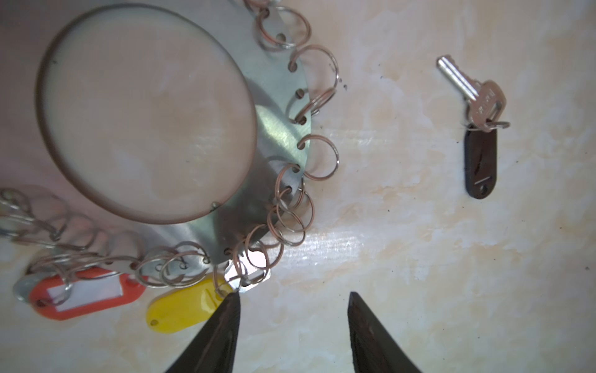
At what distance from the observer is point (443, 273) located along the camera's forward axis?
154 mm

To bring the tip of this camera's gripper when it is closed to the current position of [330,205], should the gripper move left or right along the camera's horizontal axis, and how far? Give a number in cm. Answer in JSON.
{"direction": "right", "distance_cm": 2.2}

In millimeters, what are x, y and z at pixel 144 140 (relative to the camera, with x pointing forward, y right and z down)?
(97, -69, -18)

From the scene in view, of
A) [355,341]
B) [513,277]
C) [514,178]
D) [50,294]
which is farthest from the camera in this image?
[513,277]

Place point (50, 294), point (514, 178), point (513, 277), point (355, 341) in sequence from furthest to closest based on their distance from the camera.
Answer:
point (513, 277) → point (514, 178) → point (50, 294) → point (355, 341)

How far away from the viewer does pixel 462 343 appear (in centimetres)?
17.8

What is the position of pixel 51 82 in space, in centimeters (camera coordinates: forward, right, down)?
(8.5, -9.9, -3.8)

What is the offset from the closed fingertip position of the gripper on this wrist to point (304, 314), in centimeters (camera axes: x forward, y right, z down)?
(4.5, 0.8, 3.1)

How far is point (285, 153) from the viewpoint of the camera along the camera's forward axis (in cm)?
11.0

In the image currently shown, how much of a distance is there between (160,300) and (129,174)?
6.7cm

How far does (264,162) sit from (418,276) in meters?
0.134

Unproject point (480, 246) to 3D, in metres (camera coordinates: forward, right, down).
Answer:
(0.154, 0.139, 0.044)

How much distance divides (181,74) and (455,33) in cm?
14.2

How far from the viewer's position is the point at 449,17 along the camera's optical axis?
10.9 centimetres

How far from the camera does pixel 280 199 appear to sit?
0.379ft

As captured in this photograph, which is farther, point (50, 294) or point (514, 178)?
point (514, 178)

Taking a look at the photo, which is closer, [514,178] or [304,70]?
[304,70]

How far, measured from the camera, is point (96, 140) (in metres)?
0.093

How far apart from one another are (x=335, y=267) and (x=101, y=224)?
0.129 metres

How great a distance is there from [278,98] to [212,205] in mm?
62

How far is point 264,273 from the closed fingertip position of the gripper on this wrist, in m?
0.036

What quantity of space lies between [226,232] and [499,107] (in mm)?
175

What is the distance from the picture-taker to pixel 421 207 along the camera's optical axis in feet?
0.444

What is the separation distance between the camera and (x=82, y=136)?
92mm

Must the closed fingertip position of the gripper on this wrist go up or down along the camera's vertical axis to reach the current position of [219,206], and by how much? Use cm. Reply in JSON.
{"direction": "up", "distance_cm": 3.9}

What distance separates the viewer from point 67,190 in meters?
0.096

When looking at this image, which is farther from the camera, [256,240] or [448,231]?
[448,231]
